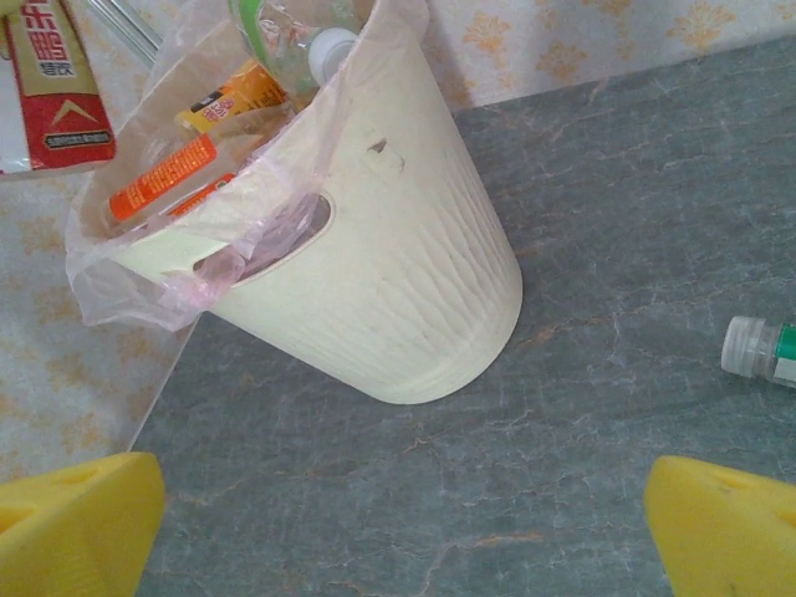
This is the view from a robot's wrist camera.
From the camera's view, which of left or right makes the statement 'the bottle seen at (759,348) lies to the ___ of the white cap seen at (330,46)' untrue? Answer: Left.
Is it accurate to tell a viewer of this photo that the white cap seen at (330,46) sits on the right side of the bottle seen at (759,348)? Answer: No.
